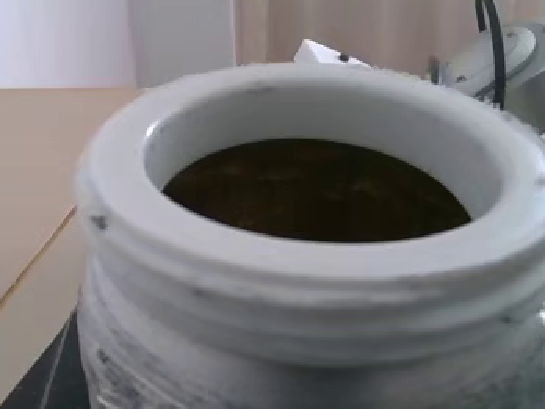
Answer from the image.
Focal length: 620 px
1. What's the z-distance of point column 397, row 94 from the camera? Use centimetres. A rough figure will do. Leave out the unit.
7
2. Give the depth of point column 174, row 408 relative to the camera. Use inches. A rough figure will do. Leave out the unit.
2
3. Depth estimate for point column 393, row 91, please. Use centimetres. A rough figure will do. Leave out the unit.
7
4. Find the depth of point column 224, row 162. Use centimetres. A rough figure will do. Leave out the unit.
7
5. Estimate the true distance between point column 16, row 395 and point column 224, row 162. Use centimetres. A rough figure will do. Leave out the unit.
3
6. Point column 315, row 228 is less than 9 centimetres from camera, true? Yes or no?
Yes.
